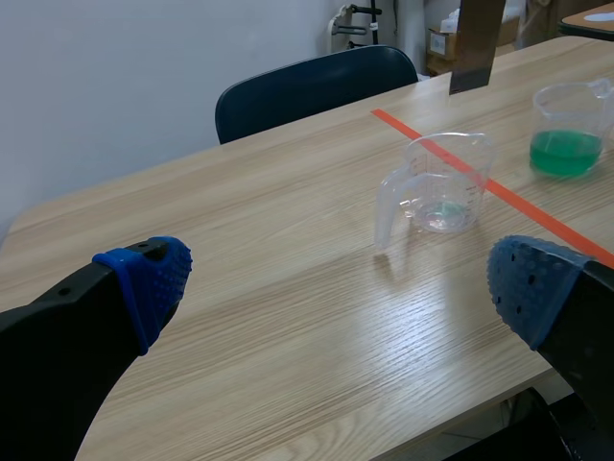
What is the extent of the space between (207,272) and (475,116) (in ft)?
1.632

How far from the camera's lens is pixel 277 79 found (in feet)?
2.480

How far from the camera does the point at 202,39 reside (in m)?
1.113

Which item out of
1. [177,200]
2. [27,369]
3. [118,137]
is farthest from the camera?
[118,137]

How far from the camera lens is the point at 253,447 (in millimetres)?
288

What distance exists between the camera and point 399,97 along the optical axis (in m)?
0.735

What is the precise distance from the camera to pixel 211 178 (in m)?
0.619

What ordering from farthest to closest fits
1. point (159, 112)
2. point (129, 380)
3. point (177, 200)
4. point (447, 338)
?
point (159, 112)
point (177, 200)
point (129, 380)
point (447, 338)

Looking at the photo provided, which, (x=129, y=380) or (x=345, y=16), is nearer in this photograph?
(x=129, y=380)

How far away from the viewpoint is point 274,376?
33.0 cm

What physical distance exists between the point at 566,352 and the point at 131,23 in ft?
3.399

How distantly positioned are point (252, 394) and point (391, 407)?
11.6cm

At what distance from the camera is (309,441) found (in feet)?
0.933

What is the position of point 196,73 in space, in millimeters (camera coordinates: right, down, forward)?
(-332, -479, 1090)

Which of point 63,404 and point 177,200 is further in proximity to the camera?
point 177,200

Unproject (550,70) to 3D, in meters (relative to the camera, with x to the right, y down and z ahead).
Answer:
(0.458, -0.320, 0.711)

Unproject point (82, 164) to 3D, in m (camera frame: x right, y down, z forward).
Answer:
(-0.457, -0.147, 0.748)

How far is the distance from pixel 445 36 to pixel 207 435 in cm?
249.8

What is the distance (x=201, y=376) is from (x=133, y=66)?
2.630ft

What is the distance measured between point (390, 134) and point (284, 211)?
0.799ft

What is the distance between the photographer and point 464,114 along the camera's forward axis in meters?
0.636

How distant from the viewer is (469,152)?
41.5 cm

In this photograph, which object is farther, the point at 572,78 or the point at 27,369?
the point at 572,78
